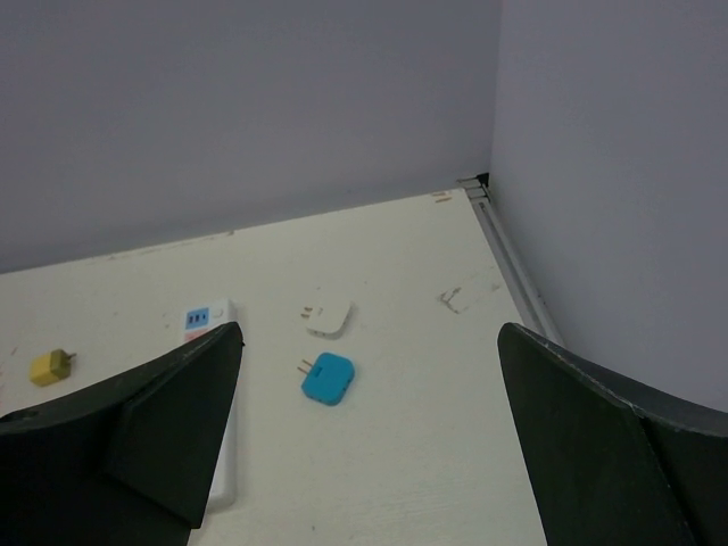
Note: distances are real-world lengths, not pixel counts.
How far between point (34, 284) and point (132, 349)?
1.000ft

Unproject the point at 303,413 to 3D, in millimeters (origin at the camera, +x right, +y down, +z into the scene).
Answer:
(-90, 171, 575)

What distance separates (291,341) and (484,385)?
0.908ft

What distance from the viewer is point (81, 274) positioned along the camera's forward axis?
0.817 meters

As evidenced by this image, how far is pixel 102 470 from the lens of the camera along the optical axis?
74 millimetres

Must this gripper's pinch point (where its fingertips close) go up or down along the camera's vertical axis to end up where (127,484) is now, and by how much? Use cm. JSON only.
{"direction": "down", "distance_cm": 2.0}

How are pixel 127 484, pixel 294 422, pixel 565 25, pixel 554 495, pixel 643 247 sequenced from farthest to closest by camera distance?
pixel 294 422 → pixel 565 25 → pixel 643 247 → pixel 554 495 → pixel 127 484

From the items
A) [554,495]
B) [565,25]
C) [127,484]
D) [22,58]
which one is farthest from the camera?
[22,58]

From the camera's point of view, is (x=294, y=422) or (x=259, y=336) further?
(x=259, y=336)

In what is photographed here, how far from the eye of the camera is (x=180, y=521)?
10.3 centimetres

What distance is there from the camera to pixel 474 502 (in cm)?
47.9

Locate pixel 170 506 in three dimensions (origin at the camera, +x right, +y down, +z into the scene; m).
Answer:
(-0.045, 0.050, 0.098)

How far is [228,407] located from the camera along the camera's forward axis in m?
0.136

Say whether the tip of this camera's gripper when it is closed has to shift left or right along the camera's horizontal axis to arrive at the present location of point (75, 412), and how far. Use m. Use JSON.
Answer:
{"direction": "left", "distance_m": 0.049}

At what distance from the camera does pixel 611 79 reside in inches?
16.68

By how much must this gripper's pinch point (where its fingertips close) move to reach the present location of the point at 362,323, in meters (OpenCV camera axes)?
(-0.015, 0.046, 0.510)

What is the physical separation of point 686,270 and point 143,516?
416mm

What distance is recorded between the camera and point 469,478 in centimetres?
49.6

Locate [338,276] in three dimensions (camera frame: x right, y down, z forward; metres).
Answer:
(-0.056, -0.005, 0.729)

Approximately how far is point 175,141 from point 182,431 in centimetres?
74.8

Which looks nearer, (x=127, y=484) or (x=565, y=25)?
(x=127, y=484)

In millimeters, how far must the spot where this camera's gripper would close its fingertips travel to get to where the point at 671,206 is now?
345

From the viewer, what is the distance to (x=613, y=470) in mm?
79

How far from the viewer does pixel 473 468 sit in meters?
0.502

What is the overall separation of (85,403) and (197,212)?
0.833m

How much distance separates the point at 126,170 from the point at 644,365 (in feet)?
2.686

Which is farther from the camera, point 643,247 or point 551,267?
point 551,267
